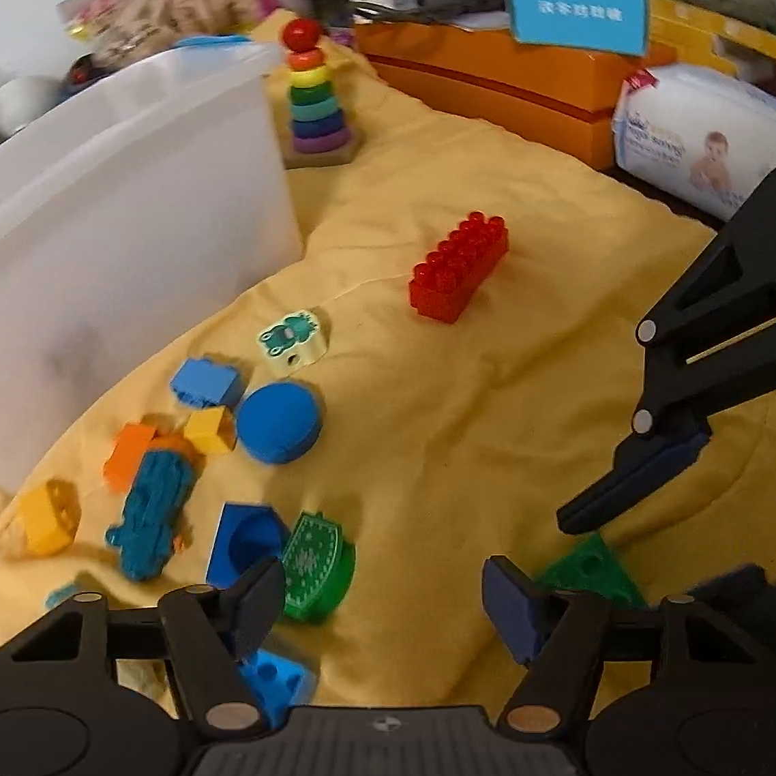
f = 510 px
the blue disc at 277,420 width, estimated: 3.7 cm
measured depth of the blue disc at 277,420: 21.8 cm
direct distance the blue disc at 277,420–the yellow cloth at 451,448: 7.5 cm
